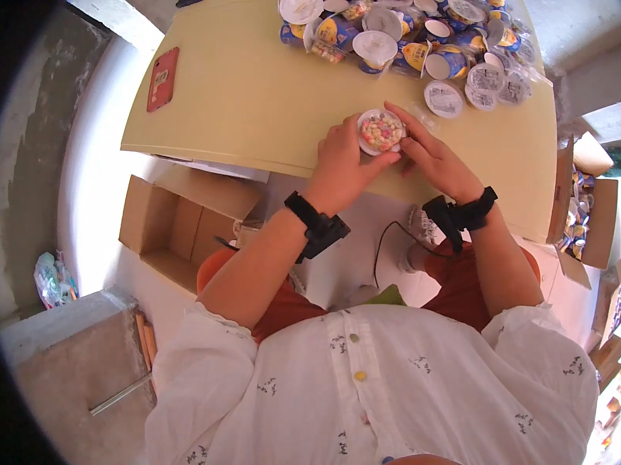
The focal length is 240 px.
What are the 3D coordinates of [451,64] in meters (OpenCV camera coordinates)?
(0.204, -0.261, 0.247)

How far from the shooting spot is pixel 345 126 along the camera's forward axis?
292 millimetres

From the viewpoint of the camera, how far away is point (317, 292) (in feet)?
2.59

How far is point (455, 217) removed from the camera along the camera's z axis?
27.9 cm

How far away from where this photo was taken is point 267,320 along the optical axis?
372mm

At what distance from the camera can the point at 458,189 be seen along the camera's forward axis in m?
0.25

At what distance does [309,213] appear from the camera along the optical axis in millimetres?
278

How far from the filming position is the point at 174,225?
0.78 metres

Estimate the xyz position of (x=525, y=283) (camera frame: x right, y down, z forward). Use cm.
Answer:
(26.8, 6.8, 20.5)

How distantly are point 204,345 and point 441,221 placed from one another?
0.34 metres

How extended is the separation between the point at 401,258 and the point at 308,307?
40.4 centimetres

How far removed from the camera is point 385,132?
272 millimetres

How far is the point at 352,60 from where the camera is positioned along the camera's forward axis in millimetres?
329

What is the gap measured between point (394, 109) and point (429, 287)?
0.66 meters

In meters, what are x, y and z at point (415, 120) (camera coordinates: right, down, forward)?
(0.133, -0.147, 0.264)

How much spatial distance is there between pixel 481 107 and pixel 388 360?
0.42 metres
